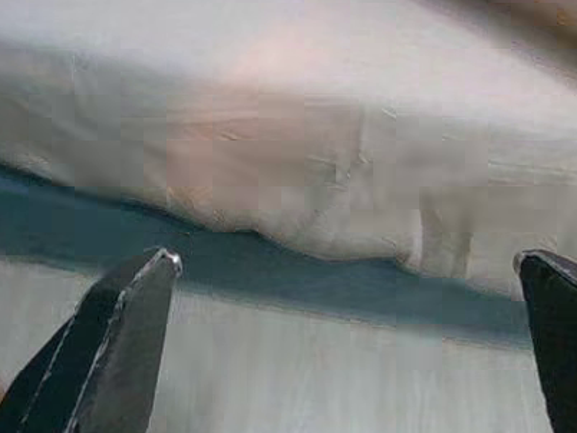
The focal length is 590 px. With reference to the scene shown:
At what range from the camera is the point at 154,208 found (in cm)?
60.6

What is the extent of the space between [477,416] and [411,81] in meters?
0.553

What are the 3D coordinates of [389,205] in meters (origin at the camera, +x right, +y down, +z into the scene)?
(0.100, -0.011, 0.571)

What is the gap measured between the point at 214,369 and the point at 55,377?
754mm

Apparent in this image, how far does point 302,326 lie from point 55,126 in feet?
1.550

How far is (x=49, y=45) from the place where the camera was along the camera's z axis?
49.2 centimetres

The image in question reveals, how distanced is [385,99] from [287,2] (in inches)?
5.45

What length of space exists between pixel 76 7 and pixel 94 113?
0.321 ft

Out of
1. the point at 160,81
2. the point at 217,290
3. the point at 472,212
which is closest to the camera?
the point at 160,81

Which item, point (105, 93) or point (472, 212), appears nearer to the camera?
point (105, 93)

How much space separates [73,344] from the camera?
0.250ft

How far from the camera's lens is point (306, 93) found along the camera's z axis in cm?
50.4

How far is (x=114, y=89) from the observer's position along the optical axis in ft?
1.616

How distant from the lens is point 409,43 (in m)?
0.548

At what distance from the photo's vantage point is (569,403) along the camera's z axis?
87 millimetres

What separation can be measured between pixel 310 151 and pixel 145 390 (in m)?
0.444

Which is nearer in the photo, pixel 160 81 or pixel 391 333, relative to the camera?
pixel 160 81

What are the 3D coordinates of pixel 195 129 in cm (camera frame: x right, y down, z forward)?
(-8.1, -7.6, 51.3)

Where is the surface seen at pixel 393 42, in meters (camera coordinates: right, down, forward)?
(0.100, -0.165, 0.547)

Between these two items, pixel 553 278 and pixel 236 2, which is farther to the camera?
pixel 236 2

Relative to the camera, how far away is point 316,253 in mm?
631

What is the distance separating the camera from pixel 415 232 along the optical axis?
0.604 meters

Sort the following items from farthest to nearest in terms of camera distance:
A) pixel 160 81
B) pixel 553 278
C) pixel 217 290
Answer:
pixel 217 290, pixel 160 81, pixel 553 278
